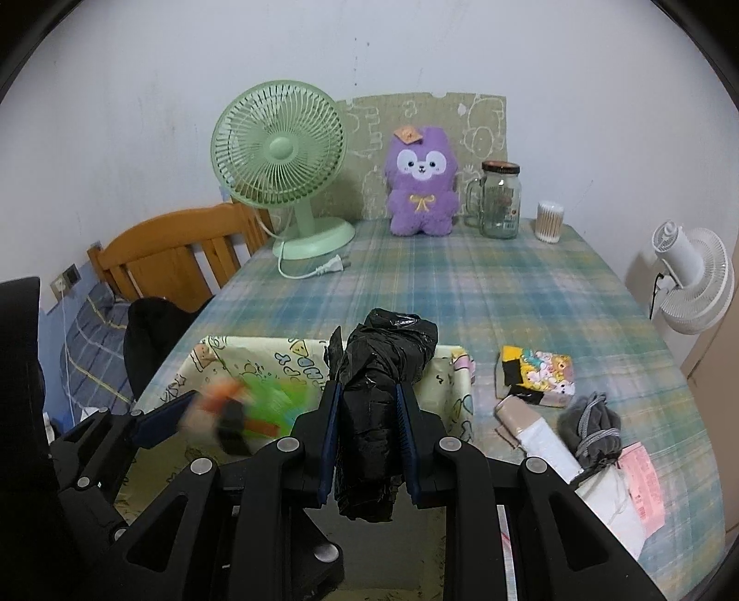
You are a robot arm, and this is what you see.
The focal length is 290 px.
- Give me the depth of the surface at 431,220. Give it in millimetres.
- It's about 505 millimetres away.
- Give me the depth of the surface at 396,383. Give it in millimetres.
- Approximately 118 millimetres.
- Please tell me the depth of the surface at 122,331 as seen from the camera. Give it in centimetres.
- Estimated at 70.6 centimetres.
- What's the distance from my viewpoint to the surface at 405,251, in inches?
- Roughly 19.3 inches from the viewpoint.
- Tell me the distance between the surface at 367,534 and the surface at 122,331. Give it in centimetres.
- I get 100.7 centimetres.
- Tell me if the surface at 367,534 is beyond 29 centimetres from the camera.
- no
